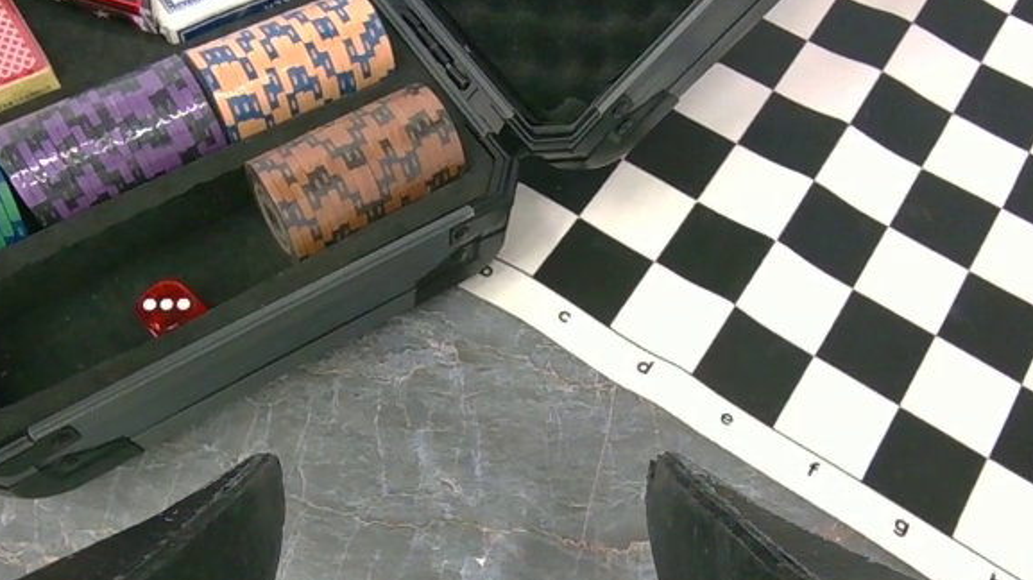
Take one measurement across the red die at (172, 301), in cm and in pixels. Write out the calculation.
Physical span ≈ 1.8 cm
Endpoints: (140, 318), (192, 292)
Apparent span = sqrt((192 - 140)^2 + (318 - 292)^2) = 58 px
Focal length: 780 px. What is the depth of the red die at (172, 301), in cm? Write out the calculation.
Distance from the camera = focal length * physical span / apparent span = 780 * 1.8 / 58 = 24.2 cm
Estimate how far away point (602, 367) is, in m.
0.304
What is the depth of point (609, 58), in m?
0.280
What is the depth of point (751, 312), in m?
0.313
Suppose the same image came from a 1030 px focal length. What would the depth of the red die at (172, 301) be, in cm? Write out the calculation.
Distance from the camera = focal length * physical span / apparent span = 1030 * 1.8 / 58 = 32.0 cm
